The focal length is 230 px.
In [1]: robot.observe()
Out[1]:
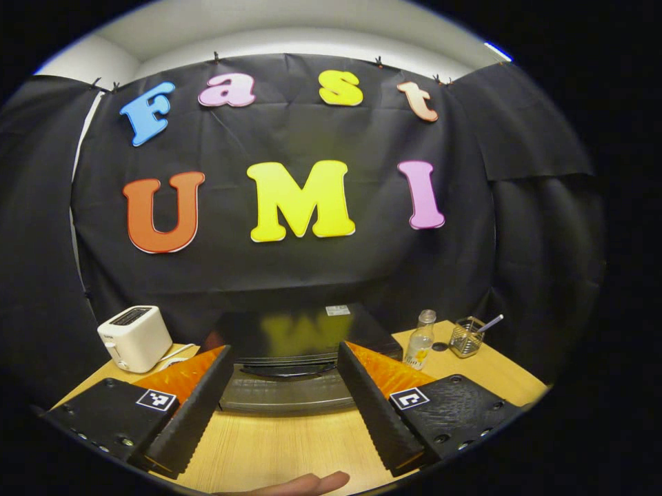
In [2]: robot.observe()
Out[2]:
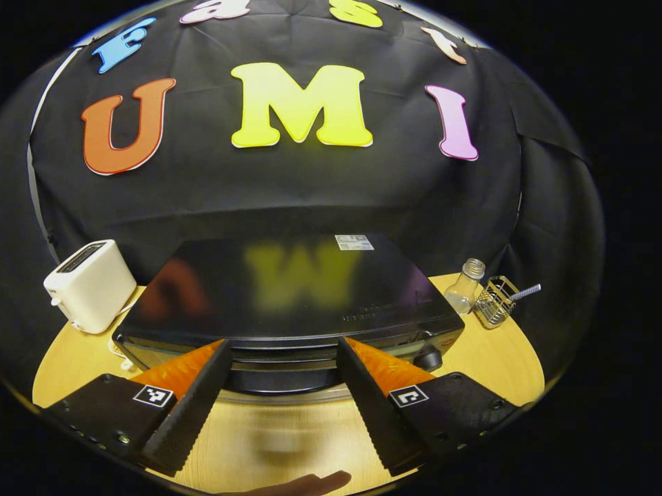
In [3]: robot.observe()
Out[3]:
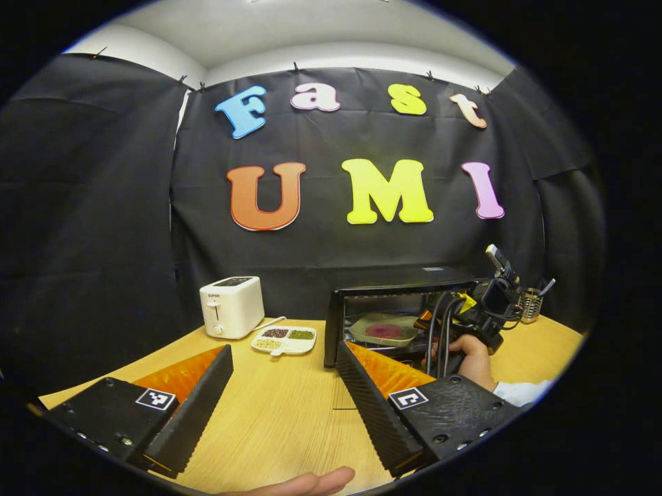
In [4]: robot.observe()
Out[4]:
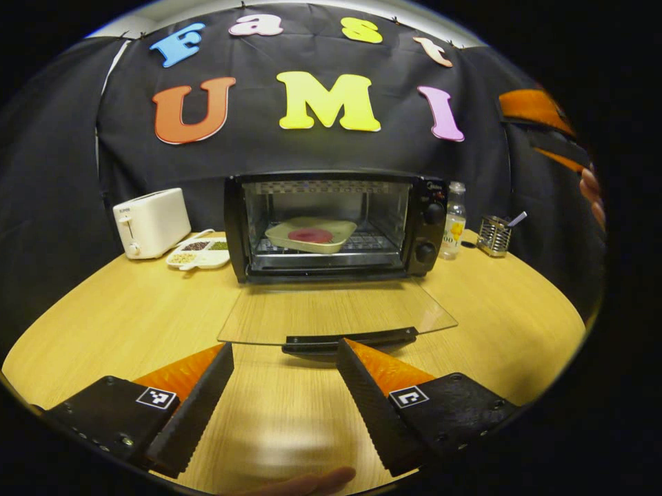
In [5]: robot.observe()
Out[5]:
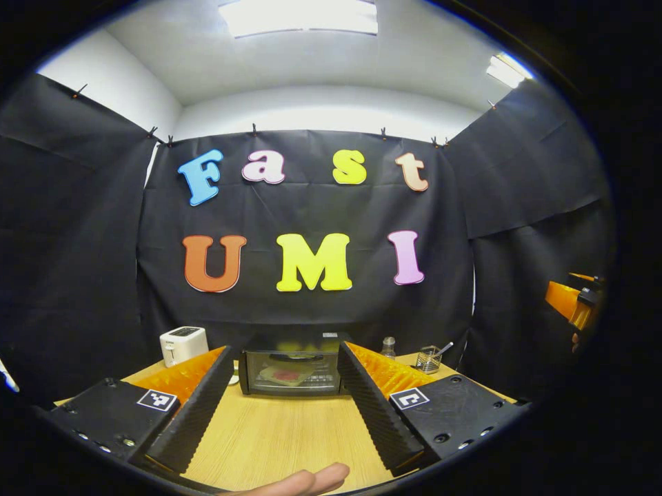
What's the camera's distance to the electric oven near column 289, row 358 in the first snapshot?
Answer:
271 mm
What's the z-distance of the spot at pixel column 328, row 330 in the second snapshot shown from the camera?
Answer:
152 mm
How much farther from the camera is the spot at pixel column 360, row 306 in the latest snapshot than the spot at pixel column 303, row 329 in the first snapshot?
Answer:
614 mm
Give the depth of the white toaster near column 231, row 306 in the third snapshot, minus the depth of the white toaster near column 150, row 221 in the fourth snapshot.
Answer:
117 mm
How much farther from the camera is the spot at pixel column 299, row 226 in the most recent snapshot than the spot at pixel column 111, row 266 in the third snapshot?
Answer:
564 mm
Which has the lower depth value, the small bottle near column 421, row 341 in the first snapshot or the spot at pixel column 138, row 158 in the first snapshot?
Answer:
The small bottle near column 421, row 341 in the first snapshot
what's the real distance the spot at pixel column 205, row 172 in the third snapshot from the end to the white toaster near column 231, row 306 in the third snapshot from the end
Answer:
660 mm
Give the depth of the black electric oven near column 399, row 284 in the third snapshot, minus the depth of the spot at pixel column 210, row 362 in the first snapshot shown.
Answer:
290 mm
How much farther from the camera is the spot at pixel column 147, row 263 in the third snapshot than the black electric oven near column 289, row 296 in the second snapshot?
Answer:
419 mm
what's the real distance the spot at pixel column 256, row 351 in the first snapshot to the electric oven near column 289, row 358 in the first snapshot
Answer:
56 mm
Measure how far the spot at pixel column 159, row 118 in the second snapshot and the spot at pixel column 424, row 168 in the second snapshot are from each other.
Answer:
713 mm
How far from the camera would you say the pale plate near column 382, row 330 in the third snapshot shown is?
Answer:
442 mm
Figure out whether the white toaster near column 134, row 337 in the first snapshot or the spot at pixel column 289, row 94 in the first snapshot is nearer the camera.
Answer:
The white toaster near column 134, row 337 in the first snapshot
